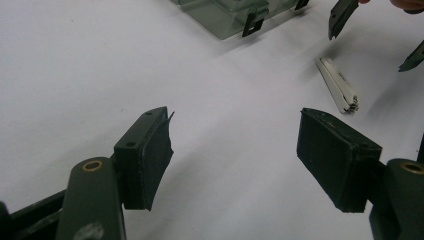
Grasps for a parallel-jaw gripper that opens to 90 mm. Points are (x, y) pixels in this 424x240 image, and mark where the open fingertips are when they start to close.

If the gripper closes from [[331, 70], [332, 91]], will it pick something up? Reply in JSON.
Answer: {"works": false, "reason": "too_narrow"}

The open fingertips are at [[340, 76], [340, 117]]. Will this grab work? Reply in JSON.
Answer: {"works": false, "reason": "slips"}

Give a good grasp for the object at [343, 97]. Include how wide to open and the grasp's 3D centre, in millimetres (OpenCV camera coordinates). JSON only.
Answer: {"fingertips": [[310, 79], [353, 83]], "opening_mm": 54, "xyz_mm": [122, -38, 216]}

